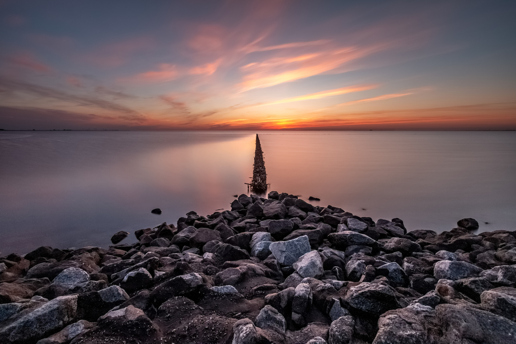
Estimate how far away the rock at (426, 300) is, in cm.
305.9
